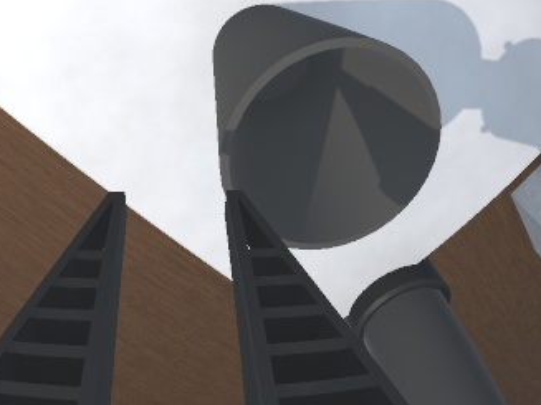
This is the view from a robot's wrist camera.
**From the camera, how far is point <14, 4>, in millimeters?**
Around 195 millimeters.

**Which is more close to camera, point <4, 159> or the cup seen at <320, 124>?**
The cup seen at <320, 124> is in front.

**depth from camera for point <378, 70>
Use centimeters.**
I'd say 17.7 centimeters.

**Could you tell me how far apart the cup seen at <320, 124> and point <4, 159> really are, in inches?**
approx 45.8 inches

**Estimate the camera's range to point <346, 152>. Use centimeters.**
Approximately 20.5 centimeters.

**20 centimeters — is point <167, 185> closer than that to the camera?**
nope

